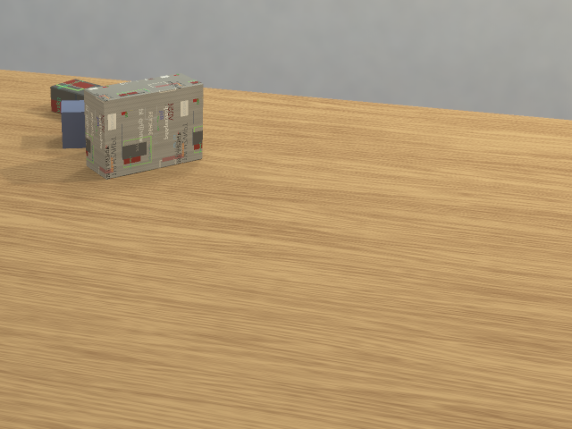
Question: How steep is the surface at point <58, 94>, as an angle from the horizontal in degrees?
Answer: ~89 degrees.

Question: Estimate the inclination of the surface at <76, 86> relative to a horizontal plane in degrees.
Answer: ~0 degrees.

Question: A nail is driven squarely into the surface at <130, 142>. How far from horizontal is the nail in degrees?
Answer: ~0 degrees.

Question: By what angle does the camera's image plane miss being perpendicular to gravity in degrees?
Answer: ~66 degrees.

